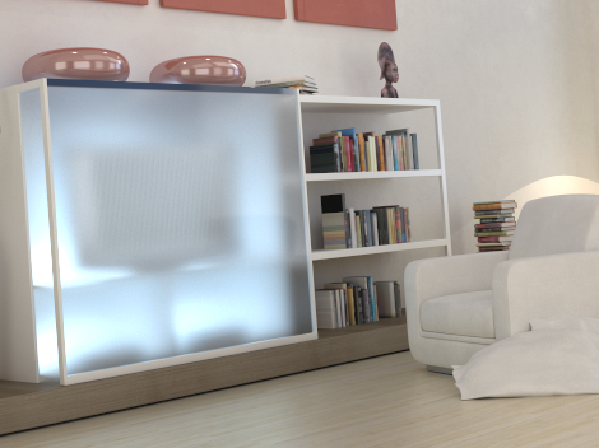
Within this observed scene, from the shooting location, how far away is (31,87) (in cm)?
514

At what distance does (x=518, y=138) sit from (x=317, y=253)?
119 inches

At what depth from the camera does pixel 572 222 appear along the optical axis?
570 cm

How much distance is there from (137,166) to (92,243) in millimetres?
461

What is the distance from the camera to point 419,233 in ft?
26.5

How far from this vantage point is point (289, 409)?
502 centimetres

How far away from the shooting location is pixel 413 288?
5.90 metres

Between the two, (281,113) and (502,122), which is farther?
(502,122)

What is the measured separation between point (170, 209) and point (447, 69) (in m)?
3.50

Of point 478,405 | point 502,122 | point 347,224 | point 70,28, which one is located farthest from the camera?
point 502,122

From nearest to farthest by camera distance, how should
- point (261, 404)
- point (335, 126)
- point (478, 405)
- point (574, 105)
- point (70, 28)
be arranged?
point (478, 405)
point (261, 404)
point (70, 28)
point (335, 126)
point (574, 105)

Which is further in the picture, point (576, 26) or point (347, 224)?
point (576, 26)

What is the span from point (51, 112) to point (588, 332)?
2.62m

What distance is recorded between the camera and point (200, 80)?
19.5 feet

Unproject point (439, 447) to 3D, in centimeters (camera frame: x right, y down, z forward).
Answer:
(49, 78, 401)

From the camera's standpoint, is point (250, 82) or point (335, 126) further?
point (335, 126)

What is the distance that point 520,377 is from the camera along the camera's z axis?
4931 mm

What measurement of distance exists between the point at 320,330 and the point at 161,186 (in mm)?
1674

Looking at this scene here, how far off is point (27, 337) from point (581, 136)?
19.4 ft

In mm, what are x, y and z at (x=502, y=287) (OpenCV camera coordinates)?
(927, 287, 5207)

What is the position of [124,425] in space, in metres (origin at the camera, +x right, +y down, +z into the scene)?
(-0.76, 0.87, 4.88)

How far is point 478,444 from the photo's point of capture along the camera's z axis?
4007mm

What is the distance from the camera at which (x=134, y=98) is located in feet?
17.8
